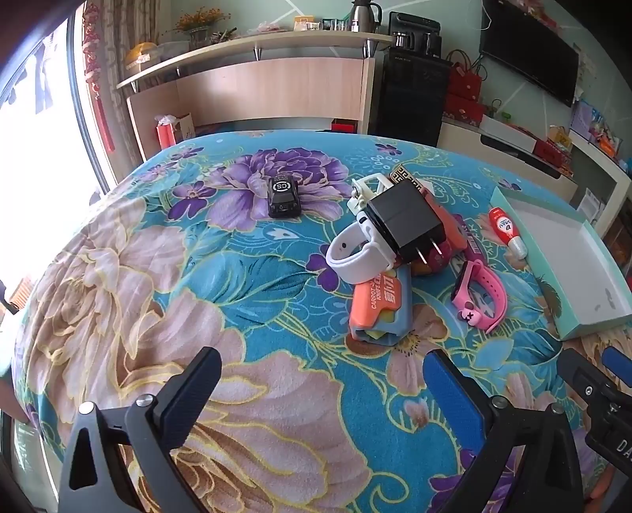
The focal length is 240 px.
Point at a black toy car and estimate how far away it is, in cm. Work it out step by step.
Location: (283, 196)
Endpoints: (267, 196), (298, 194)
Size in the image = √((298 - 267)² + (196 - 194)²) = 31 px
Real size ≈ 3.0 cm
Distance from the camera = focal length · real size / size in the image = 240 · 3.0 / 31 = 23.2 cm
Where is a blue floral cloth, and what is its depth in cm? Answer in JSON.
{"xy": [198, 276], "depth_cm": 18.2}
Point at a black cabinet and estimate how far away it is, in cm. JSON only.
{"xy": [411, 99], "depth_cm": 91.1}
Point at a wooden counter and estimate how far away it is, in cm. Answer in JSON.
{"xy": [257, 91], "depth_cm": 109.0}
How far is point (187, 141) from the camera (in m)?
0.41
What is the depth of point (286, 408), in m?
0.12
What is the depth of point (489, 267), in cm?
20.3
